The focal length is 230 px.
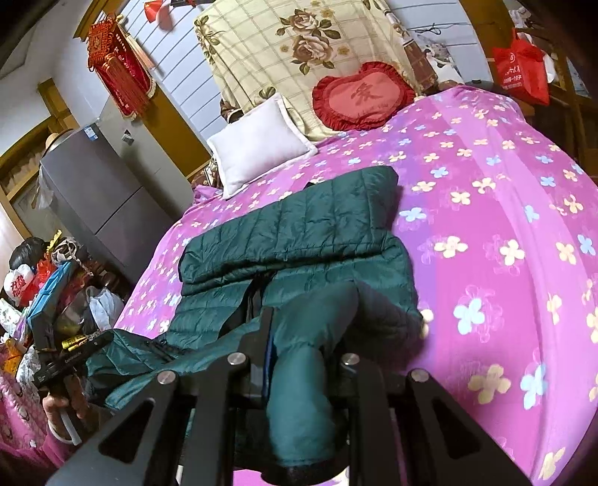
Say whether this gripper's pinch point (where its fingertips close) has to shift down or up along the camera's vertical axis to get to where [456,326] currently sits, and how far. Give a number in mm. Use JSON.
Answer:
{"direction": "down", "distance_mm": 35}

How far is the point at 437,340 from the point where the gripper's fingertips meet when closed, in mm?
162

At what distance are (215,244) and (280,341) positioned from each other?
1.260ft

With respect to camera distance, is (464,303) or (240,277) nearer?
(464,303)

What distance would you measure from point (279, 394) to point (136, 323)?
0.715 meters

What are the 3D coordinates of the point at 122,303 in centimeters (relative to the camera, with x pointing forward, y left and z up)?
(117.0, 107.4, -31.1)

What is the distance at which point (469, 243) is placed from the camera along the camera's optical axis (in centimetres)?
22.5

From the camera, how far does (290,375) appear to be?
7.2 cm

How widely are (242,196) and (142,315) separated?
543 mm

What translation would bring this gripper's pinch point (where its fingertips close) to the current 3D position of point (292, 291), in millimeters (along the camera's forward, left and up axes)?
(172, -3, -11)

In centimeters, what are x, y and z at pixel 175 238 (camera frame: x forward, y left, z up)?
(88.4, 48.1, 7.3)

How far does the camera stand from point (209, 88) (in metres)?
1.011

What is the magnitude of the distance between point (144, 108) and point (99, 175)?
1.806ft

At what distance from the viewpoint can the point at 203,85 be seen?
100.0cm

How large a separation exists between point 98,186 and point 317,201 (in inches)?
61.15

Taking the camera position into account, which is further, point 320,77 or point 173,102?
point 173,102

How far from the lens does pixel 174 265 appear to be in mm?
713

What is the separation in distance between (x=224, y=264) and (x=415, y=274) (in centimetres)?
28.3

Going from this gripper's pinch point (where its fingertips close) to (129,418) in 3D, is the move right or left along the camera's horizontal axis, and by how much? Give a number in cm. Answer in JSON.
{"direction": "left", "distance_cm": 5.1}

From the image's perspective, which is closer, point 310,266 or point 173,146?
point 310,266

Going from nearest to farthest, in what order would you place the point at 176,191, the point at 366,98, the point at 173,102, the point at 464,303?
the point at 464,303 < the point at 366,98 < the point at 173,102 < the point at 176,191

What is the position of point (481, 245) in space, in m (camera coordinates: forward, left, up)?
(0.212, -0.243, 0.013)

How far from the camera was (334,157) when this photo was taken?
640 mm

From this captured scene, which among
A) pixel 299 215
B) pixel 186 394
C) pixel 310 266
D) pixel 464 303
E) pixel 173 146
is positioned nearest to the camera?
pixel 186 394

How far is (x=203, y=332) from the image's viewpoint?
1.102 ft

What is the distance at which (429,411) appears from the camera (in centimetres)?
4.8

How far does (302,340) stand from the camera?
0.286ft
